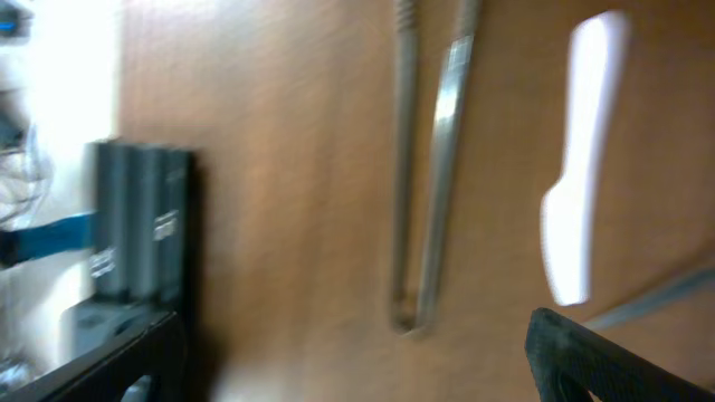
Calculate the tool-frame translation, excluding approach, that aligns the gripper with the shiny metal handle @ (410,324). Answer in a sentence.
In the gripper's frame, pointing the fingers straight at the shiny metal handle @ (410,324) calls for a shift of 0.035 metres right and 0.106 metres down.
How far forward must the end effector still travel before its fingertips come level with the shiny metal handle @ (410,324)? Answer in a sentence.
The shiny metal handle @ (410,324) is 0.109 metres ahead.
